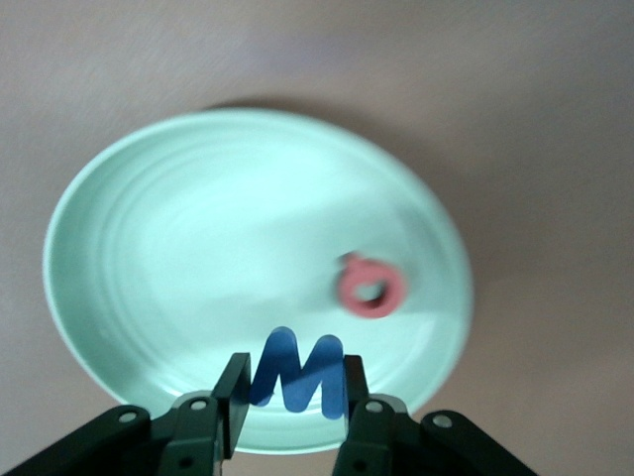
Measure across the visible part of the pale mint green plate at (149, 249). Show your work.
Physical size ≈ 20.0 cm
Edge pixels: (43, 266), (466, 258)
Size in the image = √((466 − 43)² + (266 − 258)²) = 423 px
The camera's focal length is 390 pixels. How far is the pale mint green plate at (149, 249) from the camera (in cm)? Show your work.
Distance = focal length × physical size ÷ size in the image = 390 × 20.0 ÷ 423 = 18.4 cm
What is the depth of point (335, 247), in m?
0.19
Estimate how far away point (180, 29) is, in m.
0.15
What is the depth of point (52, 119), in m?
0.17
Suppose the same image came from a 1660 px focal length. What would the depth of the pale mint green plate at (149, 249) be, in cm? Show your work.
Distance = focal length × physical size ÷ size in the image = 1660 × 20.0 ÷ 423 = 78.5 cm
